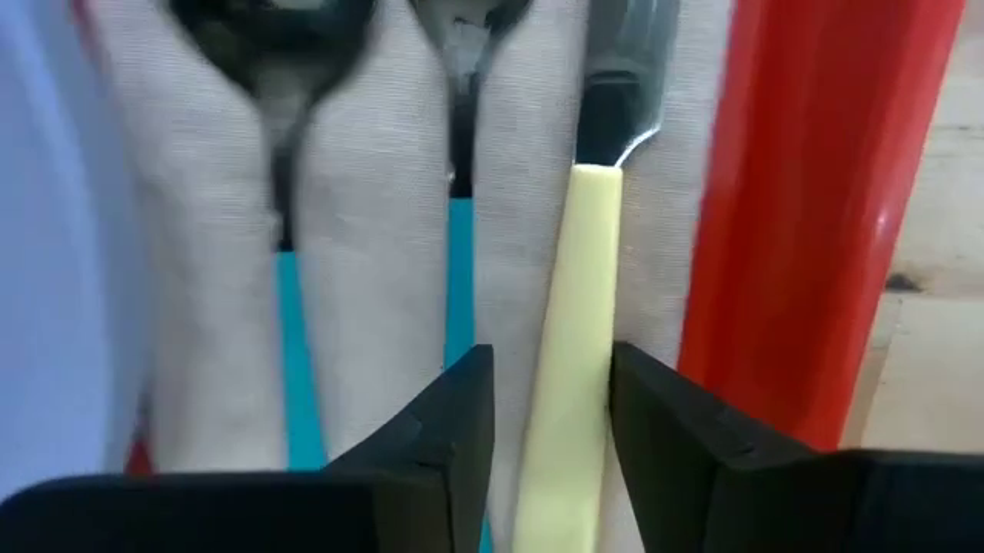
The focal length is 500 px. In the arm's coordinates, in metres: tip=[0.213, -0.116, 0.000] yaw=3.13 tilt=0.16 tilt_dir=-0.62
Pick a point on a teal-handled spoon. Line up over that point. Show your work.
Teal-handled spoon: pixel (288, 307)
Spot straight below the gripper: (549, 363)
Offset right in the picture ≈ -0.061 m
Offset up in the picture ≈ 0.010 m
Picture right, in the arm's axes = (cos(yaw), sin(yaw)) = (cos(3.13), sin(3.13)) = (-1.000, 0.012)
Picture up, in the arm's axes = (-sin(yaw), cos(yaw)) = (-0.012, -1.000)
Move = offset right × picture right + offset up × picture up = -0.061 × (-1.000, 0.012) + 0.010 × (-0.012, -1.000) = (0.061, -0.011) m
New position = tip + move = (0.213, -0.116) + (0.061, -0.011) = (0.274, -0.127) m
Distance to move = √(0.061² + (-0.011)²) = 0.062 m
Lined up before the move (within 0.02 m)? 0.062 ≥ 0.02, so no
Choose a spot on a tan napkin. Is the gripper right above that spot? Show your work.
Tan napkin: pixel (378, 246)
Spot straight below the gripper: (549, 363)
Offset right in the picture ≈ -0.039 m
Offset up in the picture ≈ 0.025 m
Picture right, in the arm's axes = (cos(yaw), sin(yaw)) = (cos(3.13), sin(3.13)) = (-1.000, 0.012)
Picture up, in the arm's axes = (-sin(yaw), cos(yaw)) = (-0.012, -1.000)
Move = offset right × picture right + offset up × picture up = -0.039 × (-1.000, 0.012) + 0.025 × (-0.012, -1.000) = (0.039, -0.025) m
New position = tip + move = (0.213, -0.116) + (0.039, -0.025) = (0.252, -0.141) m
Distance to move = √(0.039² + (-0.025)²) = 0.046 m
Lined up (within 0.02 m)? 0.046 ≥ 0.02, so no
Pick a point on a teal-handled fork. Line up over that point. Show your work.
Teal-handled fork: pixel (457, 277)
Spot straight below the gripper: (549, 363)
Offset right in the picture ≈ -0.021 m
Offset up in the picture ≈ 0.018 m
Picture right, in the arm's axes = (cos(yaw), sin(yaw)) = (cos(3.13), sin(3.13)) = (-1.000, 0.012)
Picture up, in the arm's axes = (-sin(yaw), cos(yaw)) = (-0.012, -1.000)
Move = offset right × picture right + offset up × picture up = -0.021 × (-1.000, 0.012) + 0.018 × (-0.012, -1.000) = (0.021, -0.018) m
New position = tip + move = (0.213, -0.116) + (0.021, -0.018) = (0.234, -0.134) m
Distance to move = √(0.021² + (-0.018)²) = 0.028 m
Lined up before the move (within 0.02 m)? 0.028 ≥ 0.02, so no
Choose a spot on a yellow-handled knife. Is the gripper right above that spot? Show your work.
Yellow-handled knife: pixel (580, 292)
Spot straight below the gripper: (549, 363)
Offset right in the picture ≈ 0.006 m
Offset up in the picture ≈ 0.018 m
Picture right, in the arm's axes = (cos(yaw), sin(yaw)) = (cos(3.13), sin(3.13)) = (-1.000, 0.012)
Picture up, in the arm's axes = (-sin(yaw), cos(yaw)) = (-0.012, -1.000)
Move = offset right × picture right + offset up × picture up = 0.006 × (-1.000, 0.012) + 0.018 × (-0.012, -1.000) = (-0.006, -0.018) m
New position = tip + move = (0.213, -0.116) + (-0.006, -0.018) = (0.207, -0.134) m
Distance to move = √((-0.006)² + (-0.018)²) = 0.019 m
Lined up (within 0.02 m)? 0.019 < 0.02, so yes
